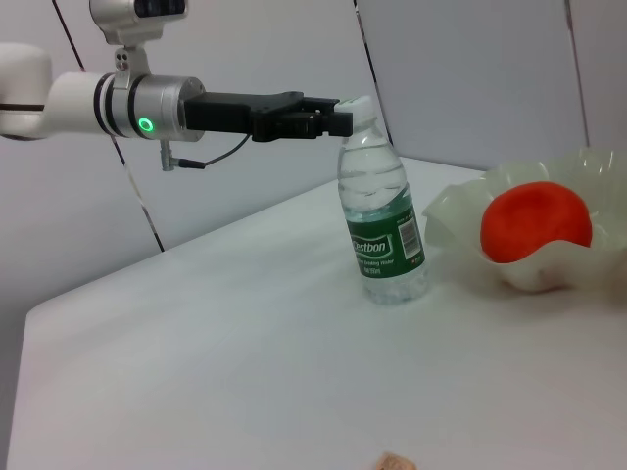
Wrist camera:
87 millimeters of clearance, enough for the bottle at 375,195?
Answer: Yes
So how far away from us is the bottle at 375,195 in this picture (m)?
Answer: 0.488 meters
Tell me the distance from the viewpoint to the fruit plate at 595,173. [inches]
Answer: 22.3 inches
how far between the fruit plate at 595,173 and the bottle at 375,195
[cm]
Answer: 22.9 centimeters
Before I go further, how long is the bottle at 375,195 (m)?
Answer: 0.179 meters
